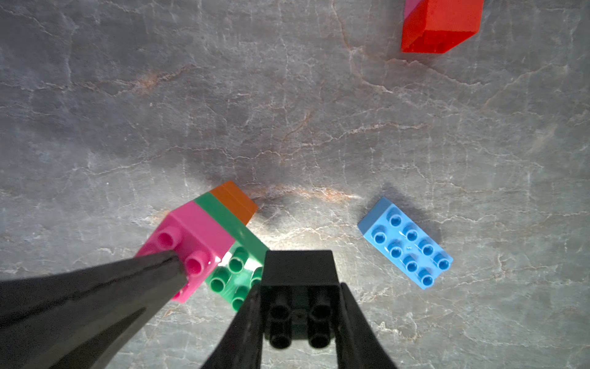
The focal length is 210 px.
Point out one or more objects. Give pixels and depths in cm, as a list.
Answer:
- light blue brick (403, 242): 15.3 cm
- black brick (298, 268): 8.7 cm
- desk (159, 96): 15.8 cm

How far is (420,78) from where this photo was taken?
0.499ft

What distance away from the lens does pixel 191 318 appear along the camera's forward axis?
0.189m

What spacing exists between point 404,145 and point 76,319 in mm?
189

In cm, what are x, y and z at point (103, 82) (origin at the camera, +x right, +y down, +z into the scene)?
(-14.7, -6.8, 15.7)

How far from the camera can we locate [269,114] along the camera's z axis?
158 millimetres

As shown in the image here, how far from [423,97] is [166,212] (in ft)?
0.725

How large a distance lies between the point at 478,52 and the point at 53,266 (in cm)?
38.3

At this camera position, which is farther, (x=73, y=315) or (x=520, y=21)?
(x=520, y=21)

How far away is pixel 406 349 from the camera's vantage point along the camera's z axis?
189mm

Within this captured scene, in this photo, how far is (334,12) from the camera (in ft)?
0.480

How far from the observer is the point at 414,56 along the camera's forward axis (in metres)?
0.150

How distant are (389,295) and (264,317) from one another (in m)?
0.141

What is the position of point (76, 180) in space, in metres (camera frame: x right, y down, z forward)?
(-0.182, 0.001, 0.170)

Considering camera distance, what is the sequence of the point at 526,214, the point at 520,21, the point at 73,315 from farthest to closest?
the point at 526,214
the point at 520,21
the point at 73,315

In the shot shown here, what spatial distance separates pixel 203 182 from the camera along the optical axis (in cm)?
16.8

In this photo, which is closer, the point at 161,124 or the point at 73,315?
the point at 73,315

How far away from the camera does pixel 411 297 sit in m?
0.181
